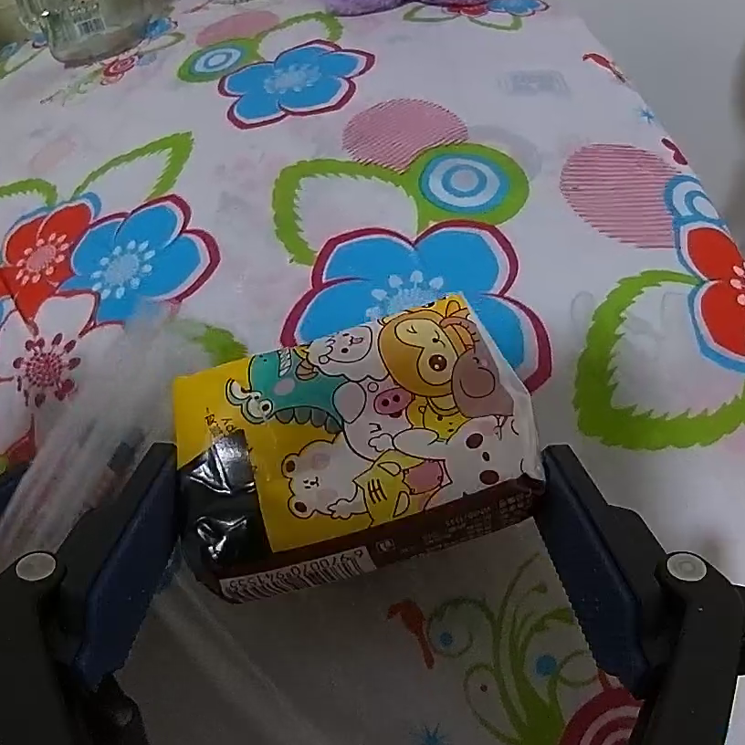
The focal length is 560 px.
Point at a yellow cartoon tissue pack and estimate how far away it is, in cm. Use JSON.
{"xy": [347, 454], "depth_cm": 10.6}
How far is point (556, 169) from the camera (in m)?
0.21
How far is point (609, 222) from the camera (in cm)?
18.9
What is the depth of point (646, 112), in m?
0.23
